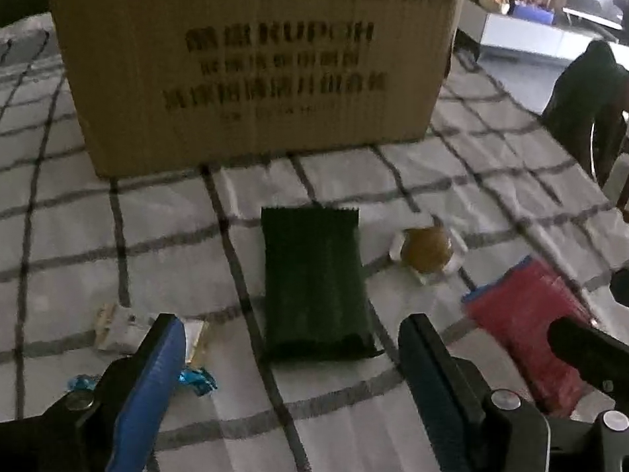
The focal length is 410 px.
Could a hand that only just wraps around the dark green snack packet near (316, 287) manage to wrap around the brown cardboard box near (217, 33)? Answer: no
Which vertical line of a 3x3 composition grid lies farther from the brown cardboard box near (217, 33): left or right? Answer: right
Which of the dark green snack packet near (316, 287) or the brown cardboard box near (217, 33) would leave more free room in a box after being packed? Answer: the dark green snack packet
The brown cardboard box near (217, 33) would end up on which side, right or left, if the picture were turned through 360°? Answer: left
